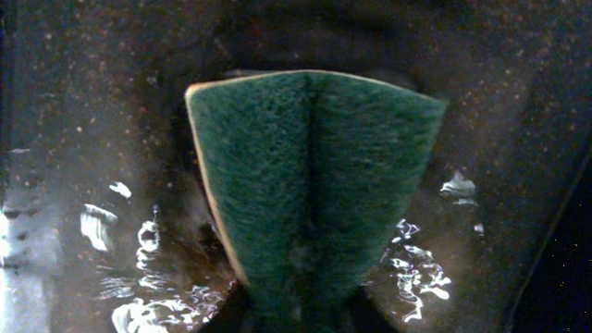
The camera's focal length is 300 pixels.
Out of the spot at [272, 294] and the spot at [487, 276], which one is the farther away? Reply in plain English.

I think the spot at [487, 276].

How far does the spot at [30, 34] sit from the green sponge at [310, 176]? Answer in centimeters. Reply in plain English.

About 8.2 cm.

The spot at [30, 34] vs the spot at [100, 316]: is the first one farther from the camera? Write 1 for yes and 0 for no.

0

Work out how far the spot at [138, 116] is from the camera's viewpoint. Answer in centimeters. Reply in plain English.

Depth: 8.4 cm.

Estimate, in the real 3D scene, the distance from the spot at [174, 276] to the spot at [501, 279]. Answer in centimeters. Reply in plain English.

Somewhere around 11.3 cm.

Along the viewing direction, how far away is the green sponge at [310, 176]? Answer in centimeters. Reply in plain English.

Depth: 8.9 cm.

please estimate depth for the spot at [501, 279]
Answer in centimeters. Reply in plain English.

It's about 10.7 cm away.

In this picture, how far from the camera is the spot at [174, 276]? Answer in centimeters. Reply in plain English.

Roughly 9.6 cm.

